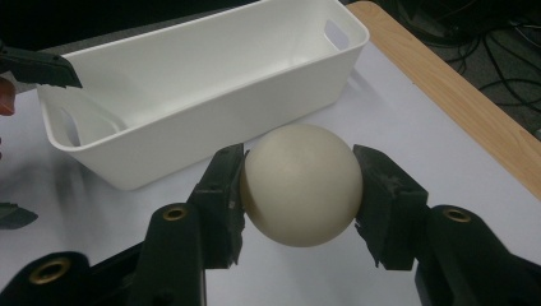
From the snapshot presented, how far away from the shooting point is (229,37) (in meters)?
0.290

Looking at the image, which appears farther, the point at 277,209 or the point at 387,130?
the point at 387,130

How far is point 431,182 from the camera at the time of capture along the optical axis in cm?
29.6

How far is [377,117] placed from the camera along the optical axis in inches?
13.14

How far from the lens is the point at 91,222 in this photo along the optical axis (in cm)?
25.4

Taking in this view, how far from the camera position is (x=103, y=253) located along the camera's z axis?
0.242 metres

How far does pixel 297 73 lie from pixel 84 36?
1240 millimetres

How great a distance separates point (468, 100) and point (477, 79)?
117.9 centimetres

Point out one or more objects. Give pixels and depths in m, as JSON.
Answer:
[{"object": "cream ball", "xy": [300, 185], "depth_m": 0.081}]

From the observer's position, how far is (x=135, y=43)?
9.62 inches

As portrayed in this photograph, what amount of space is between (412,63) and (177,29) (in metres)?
0.340

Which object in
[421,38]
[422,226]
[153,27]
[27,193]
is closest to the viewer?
[422,226]

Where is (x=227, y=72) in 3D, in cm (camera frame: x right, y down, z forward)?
(-5.0, -9.5, 32.7)

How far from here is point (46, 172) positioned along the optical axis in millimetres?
278

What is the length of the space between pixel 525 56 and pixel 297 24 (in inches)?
65.53

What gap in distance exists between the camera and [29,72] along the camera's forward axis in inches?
7.34

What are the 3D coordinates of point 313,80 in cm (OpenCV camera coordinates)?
(4.1, -6.8, 26.5)

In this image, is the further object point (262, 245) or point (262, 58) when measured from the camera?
point (262, 58)
